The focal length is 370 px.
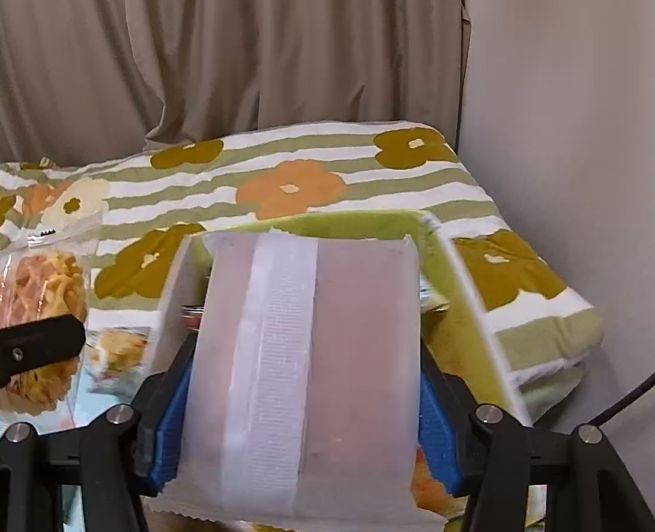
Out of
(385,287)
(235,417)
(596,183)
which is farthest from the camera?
(596,183)

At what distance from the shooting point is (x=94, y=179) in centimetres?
111.5

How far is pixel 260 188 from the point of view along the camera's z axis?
0.999 metres

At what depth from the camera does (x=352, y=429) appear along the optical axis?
88 mm

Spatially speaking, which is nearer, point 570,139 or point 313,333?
point 313,333

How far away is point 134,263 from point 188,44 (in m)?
0.894

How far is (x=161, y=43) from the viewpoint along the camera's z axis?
1.057 m

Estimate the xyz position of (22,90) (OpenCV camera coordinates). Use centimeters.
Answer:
(-135.5, -77.5, 107.9)

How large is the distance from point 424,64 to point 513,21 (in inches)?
18.79

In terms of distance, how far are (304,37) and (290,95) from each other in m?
0.246

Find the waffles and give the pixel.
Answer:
(37, 294)

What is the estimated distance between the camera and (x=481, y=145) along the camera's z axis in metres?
1.284

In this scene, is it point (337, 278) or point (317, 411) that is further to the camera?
point (337, 278)

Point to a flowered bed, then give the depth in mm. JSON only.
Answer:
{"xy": [289, 186], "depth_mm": 993}

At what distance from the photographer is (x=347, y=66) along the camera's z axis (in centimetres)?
131.3

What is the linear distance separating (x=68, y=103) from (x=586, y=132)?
73.03 inches

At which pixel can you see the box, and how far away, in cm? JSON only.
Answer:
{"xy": [469, 288], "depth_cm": 30.8}

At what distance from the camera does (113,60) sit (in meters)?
1.086

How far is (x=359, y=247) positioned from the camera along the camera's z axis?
11.6cm

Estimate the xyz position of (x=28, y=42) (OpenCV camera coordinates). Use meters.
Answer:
(-1.248, -0.932, 0.943)
